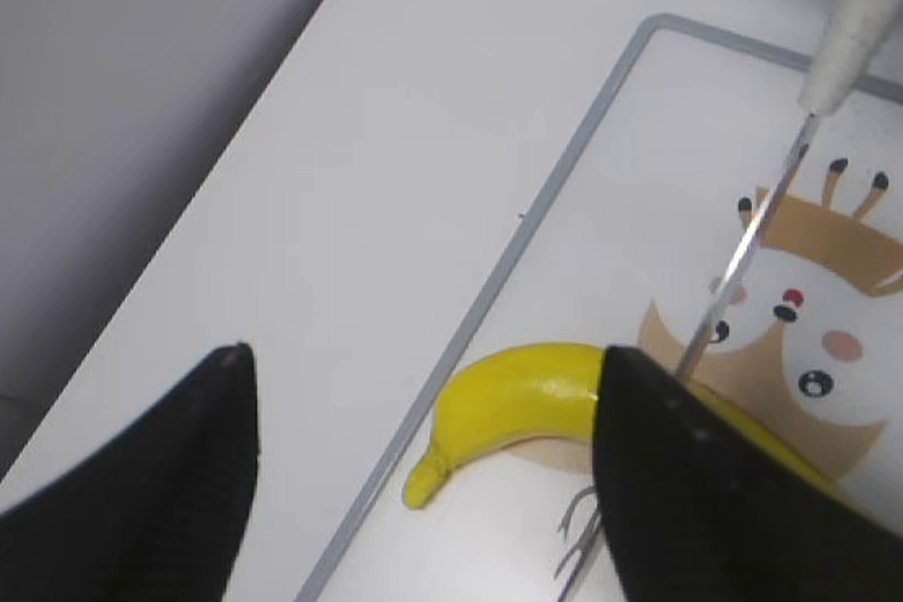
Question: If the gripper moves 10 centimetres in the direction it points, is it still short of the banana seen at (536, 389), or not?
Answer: yes

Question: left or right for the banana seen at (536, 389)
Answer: Easy: right.

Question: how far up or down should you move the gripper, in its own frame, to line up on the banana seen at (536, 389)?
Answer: It's 9.7 centimetres down.

